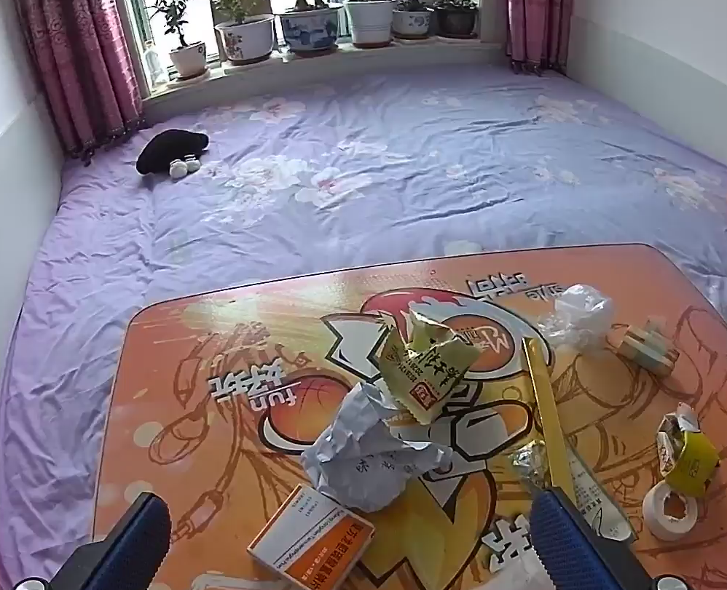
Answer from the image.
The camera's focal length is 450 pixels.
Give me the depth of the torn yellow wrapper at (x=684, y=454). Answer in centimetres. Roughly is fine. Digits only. 21
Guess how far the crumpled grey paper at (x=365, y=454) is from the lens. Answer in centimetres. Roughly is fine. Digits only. 22
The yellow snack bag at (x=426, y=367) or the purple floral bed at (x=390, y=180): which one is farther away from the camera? purple floral bed
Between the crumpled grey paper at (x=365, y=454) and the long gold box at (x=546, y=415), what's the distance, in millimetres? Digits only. 118
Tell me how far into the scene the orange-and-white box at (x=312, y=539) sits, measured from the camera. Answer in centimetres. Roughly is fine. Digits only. 20
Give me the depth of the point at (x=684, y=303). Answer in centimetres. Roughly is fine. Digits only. 37
